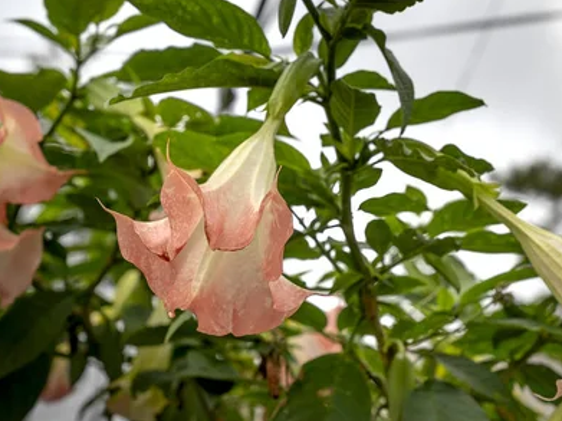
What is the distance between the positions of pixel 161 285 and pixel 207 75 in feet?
0.31

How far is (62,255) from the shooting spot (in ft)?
1.74

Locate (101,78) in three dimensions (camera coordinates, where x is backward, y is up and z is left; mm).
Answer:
(-513, 88, 119)

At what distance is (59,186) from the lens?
0.43 meters

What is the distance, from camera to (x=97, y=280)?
0.50 m

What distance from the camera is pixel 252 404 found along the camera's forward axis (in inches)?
20.4

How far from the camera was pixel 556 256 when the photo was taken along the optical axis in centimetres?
31

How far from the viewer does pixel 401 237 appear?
368 mm

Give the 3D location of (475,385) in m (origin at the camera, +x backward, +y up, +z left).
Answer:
(-0.37, -0.08, -0.09)

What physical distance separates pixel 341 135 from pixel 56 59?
1.09m

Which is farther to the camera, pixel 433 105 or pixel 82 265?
pixel 82 265

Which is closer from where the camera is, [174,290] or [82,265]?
[174,290]

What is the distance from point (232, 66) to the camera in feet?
1.04

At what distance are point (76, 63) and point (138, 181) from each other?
91 millimetres

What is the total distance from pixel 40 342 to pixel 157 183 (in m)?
0.13

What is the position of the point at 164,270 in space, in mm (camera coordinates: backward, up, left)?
(-257, -20, 39)

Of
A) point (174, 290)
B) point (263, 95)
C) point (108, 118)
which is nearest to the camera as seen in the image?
point (174, 290)

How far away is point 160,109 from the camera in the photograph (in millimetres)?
470

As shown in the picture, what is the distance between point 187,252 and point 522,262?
0.83 ft

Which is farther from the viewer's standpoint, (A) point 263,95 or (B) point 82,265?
(B) point 82,265

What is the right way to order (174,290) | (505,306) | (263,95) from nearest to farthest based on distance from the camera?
(174,290), (263,95), (505,306)

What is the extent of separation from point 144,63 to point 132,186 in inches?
2.9

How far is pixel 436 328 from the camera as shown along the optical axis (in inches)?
15.1
